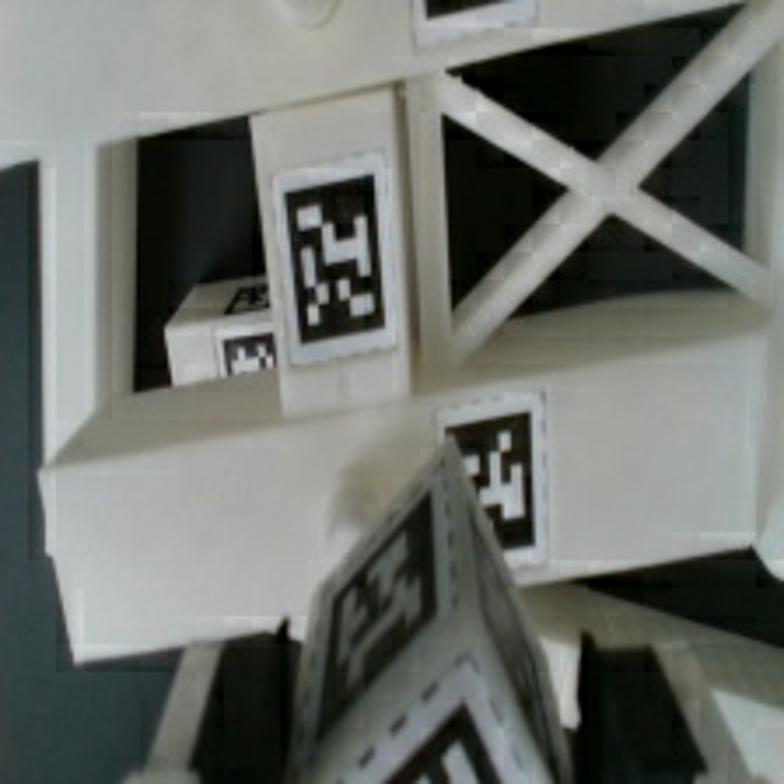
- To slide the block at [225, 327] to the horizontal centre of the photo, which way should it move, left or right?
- right
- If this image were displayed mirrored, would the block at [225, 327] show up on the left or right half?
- right
